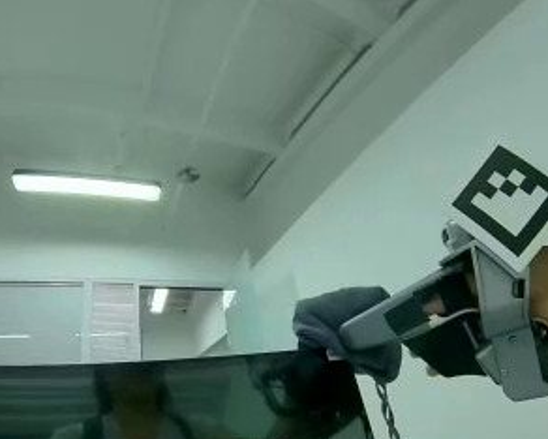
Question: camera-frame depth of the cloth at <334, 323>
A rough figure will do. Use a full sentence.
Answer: The estimated depth of the cloth at <334, 323> from the camera is 0.22 m.

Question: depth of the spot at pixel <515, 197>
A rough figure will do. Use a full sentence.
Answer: The estimated depth of the spot at pixel <515, 197> from the camera is 0.14 m.

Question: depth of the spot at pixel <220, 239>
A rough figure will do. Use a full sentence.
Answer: The estimated depth of the spot at pixel <220, 239> from the camera is 3.26 m.

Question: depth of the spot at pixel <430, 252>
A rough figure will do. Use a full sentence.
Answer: The estimated depth of the spot at pixel <430, 252> from the camera is 1.32 m.

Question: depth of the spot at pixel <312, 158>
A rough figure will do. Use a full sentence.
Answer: The estimated depth of the spot at pixel <312, 158> from the camera is 2.74 m.

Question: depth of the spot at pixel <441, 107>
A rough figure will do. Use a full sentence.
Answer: The estimated depth of the spot at pixel <441, 107> from the camera is 1.43 m.

